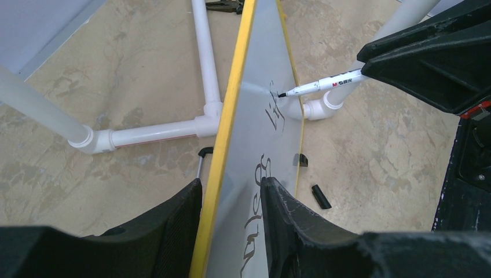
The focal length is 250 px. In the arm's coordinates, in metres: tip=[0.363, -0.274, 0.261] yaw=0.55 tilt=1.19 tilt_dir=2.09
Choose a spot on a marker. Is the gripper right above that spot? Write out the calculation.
Marker: pixel (334, 81)
Going straight down, the gripper lands at: (236, 181)
Offset right in the picture ≈ 0.077 m
Offset up in the picture ≈ 0.084 m
Picture right, in the arm's axes = (cos(yaw), sin(yaw)) = (cos(0.55), sin(0.55)) = (0.853, 0.523)
Picture up, in the arm's axes = (-sin(yaw), cos(yaw)) = (-0.523, 0.853)
Move = offset right · picture right + offset up · picture up = 0.077 · (0.853, 0.523) + 0.084 · (-0.523, 0.853) = (0.022, 0.112) m
Target = tip + move = (0.363, -0.274) + (0.022, 0.112) = (0.385, -0.162) m
Length of the move = √(0.022² + 0.112²) = 0.114 m
Lined up (within 0.02 m)? 0.114 ≥ 0.02, so no
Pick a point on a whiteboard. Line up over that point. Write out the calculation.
Whiteboard: pixel (268, 121)
Going straight down, the gripper lands at: (236, 181)
Offset right in the picture ≈ 0.024 m
Offset up in the picture ≈ 0.050 m
Picture right, in the arm's axes = (cos(yaw), sin(yaw)) = (cos(0.55), sin(0.55)) = (0.853, 0.523)
Picture up, in the arm's axes = (-sin(yaw), cos(yaw)) = (-0.523, 0.853)
Move = offset right · picture right + offset up · picture up = 0.024 · (0.853, 0.523) + 0.050 · (-0.523, 0.853) = (-0.006, 0.055) m
Target = tip + move = (0.363, -0.274) + (-0.006, 0.055) = (0.357, -0.219) m
Length of the move = √((-0.006)² + 0.055²) = 0.055 m
Lined up before moving (within 0.02 m)? 0.055 ≥ 0.02, so no
